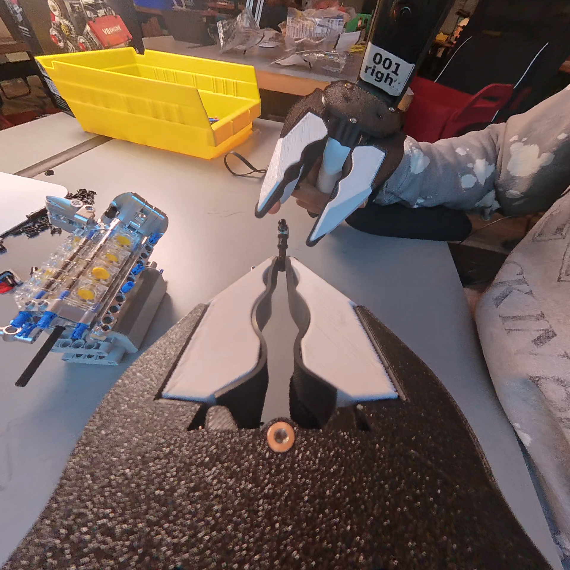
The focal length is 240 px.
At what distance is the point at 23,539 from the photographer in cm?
11.2

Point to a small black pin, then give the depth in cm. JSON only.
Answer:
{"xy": [282, 243], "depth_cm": 15.2}

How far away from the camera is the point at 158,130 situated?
1.316ft

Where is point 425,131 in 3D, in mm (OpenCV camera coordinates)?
(494, -541, 841)

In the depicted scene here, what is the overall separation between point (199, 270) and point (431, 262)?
0.895 ft

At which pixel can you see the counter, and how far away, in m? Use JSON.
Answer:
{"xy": [385, 277], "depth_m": 0.270}

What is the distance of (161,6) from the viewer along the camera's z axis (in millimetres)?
2169

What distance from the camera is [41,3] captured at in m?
0.39

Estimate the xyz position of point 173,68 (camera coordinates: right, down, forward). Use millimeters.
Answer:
(-233, -451, 498)

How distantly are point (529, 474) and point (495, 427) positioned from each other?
0.03m

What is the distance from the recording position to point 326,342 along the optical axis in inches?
3.16

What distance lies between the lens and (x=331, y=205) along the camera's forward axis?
6.51 inches

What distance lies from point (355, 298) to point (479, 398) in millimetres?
124

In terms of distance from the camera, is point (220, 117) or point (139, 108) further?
point (220, 117)

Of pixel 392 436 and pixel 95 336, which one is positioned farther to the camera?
pixel 95 336

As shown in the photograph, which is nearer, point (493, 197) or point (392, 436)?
point (392, 436)

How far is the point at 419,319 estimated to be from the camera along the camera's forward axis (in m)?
0.23

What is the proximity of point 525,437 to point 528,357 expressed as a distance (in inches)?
2.11

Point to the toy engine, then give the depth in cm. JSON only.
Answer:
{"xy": [89, 277], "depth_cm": 15.2}

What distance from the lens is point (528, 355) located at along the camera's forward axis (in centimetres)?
17.0
